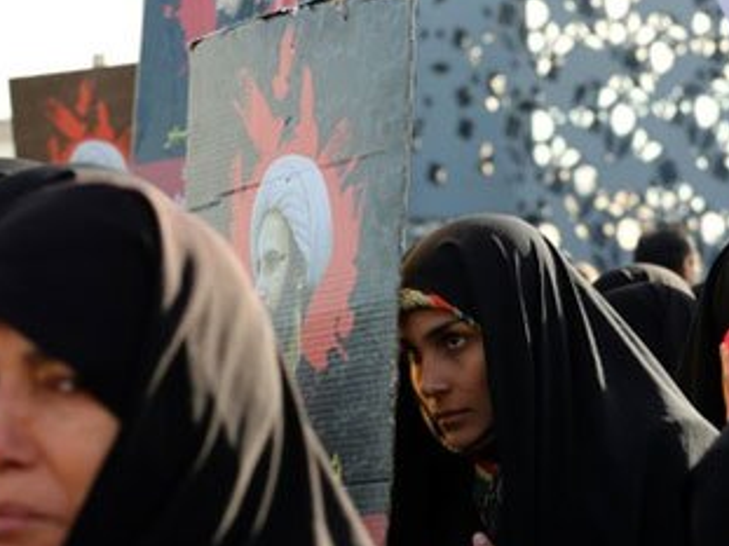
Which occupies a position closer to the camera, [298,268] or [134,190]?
[134,190]

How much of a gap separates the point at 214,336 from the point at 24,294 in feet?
0.53

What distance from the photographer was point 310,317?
373 centimetres

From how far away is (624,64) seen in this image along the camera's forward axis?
18.4 metres

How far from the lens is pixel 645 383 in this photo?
3.99 metres

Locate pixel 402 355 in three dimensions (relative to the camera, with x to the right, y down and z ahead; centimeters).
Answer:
(5, 11, 404)

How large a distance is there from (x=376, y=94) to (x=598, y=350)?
1.90 feet

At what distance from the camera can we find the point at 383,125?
3.63 metres

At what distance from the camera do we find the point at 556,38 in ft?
61.1

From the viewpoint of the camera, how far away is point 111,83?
22.1ft

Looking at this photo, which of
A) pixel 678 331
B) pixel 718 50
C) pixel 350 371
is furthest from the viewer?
pixel 718 50

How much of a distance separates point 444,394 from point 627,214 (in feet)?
46.0

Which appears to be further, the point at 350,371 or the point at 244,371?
the point at 350,371

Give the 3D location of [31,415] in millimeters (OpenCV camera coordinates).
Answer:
(-278, 120, 2459)

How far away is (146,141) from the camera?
5.25m

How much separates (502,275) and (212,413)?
1.56m

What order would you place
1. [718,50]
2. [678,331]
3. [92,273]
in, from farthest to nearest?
[718,50] > [678,331] > [92,273]

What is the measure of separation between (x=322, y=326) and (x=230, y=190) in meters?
0.42

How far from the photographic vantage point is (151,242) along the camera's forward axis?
97.8 inches

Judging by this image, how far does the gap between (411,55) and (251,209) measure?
528mm

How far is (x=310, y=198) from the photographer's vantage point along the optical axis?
12.4ft

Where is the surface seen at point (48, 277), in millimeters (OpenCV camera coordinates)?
(-264, 4, 2458)

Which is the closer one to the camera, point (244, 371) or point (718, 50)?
point (244, 371)
